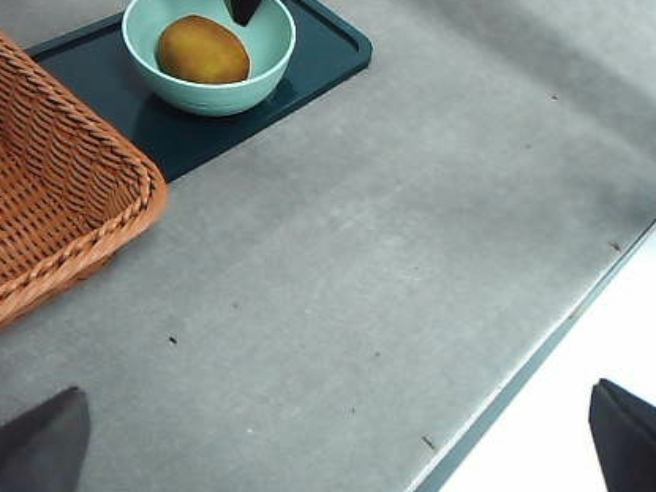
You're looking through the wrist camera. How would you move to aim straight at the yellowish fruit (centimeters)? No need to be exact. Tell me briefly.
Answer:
10 cm to the left and 1 cm up, roughly.
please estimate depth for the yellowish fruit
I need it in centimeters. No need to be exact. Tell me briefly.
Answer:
Roughly 51 cm.
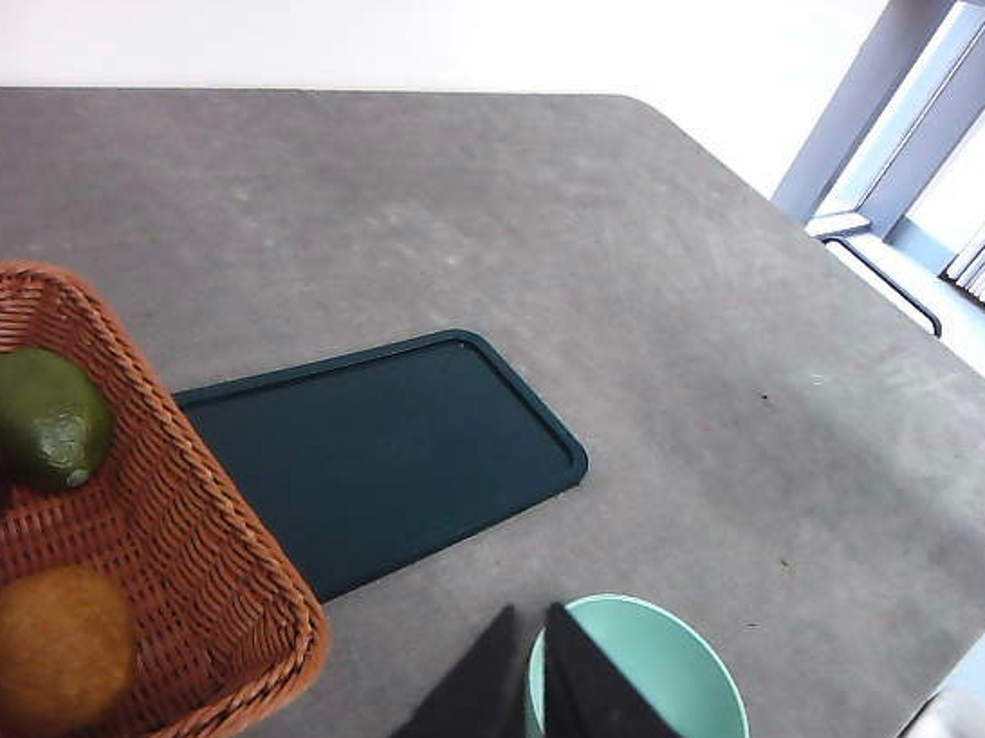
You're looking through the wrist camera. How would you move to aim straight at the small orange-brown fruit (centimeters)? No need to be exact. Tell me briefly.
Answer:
19 cm to the left and 12 cm down, roughly.
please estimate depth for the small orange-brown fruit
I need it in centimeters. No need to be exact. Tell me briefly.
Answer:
Roughly 32 cm.
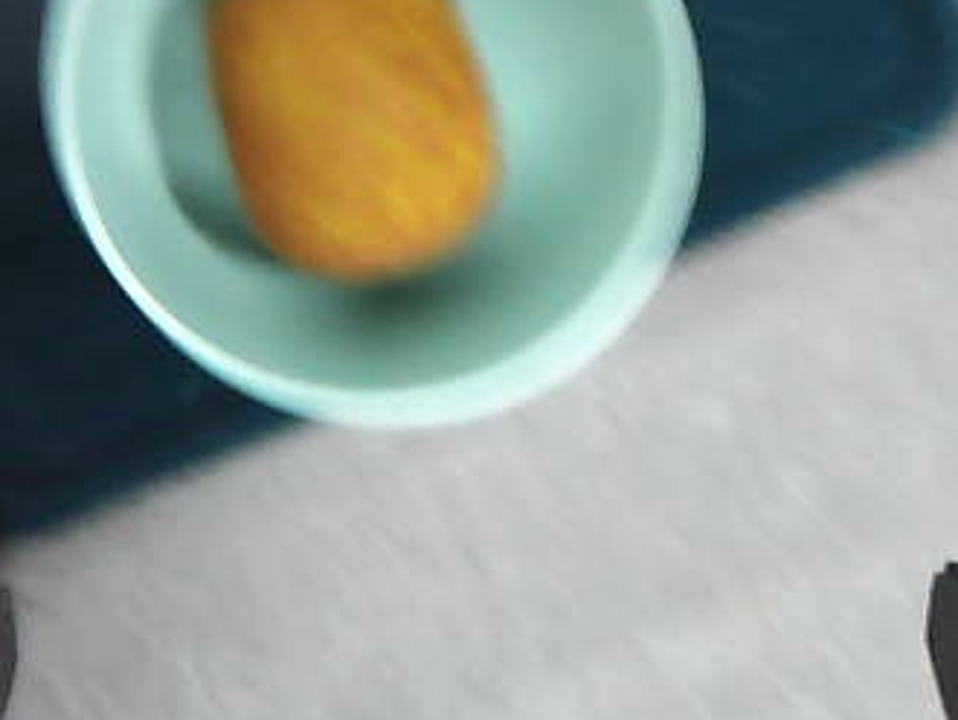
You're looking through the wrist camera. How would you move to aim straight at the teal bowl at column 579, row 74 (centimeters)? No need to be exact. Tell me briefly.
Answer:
2 cm to the right and 2 cm up, roughly.
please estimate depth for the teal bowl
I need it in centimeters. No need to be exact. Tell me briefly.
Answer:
Roughly 28 cm.
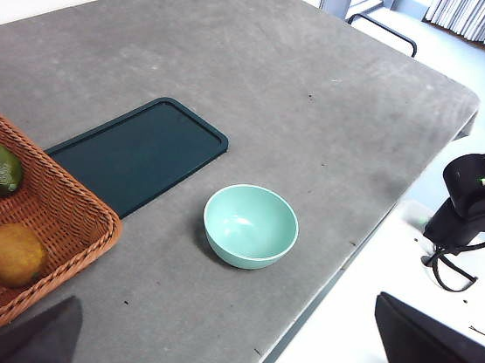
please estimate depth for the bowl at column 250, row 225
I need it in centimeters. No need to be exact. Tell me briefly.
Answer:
Roughly 54 cm.
